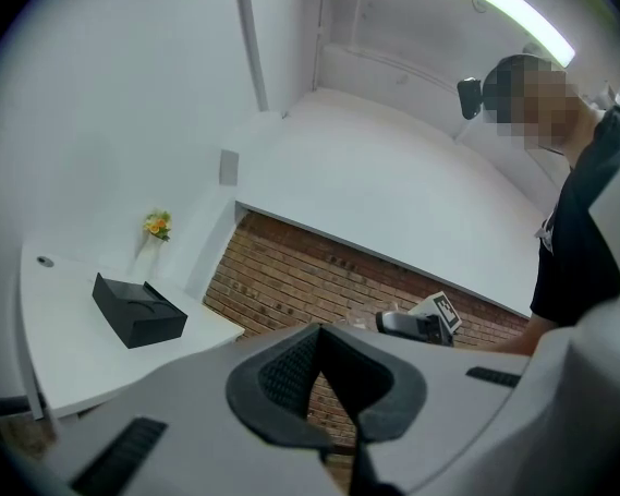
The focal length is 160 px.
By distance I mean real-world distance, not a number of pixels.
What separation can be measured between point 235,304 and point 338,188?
99.9 cm

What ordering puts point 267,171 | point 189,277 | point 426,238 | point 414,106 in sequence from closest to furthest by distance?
point 189,277 < point 426,238 < point 267,171 < point 414,106

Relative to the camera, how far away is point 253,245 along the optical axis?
108.1 cm

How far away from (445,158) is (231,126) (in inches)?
70.07

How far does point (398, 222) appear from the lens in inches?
38.05

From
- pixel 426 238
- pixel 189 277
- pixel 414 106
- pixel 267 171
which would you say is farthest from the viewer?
pixel 414 106

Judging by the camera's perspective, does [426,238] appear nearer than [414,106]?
Yes

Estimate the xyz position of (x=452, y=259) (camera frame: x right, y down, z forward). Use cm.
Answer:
(97.5, 8.4, 90.2)

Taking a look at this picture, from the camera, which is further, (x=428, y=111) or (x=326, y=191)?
(x=428, y=111)

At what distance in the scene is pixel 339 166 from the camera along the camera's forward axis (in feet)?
3.533

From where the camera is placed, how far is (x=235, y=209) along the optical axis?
1061mm

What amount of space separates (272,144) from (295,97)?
637mm

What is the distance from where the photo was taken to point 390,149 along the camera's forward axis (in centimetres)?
113.6

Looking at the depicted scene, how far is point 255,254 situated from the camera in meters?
1.064

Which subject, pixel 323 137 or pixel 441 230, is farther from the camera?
pixel 323 137

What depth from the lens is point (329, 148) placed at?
3.678ft

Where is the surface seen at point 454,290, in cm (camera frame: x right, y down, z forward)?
(109.7, 32.8, 97.4)

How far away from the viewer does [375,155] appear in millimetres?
1112

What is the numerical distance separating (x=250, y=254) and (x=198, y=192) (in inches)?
19.68

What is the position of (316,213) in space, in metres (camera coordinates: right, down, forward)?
(0.039, -0.212, 0.982)

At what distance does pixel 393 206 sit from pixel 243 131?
111.5 cm

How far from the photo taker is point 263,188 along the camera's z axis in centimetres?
102.8

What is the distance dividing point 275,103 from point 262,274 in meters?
1.281
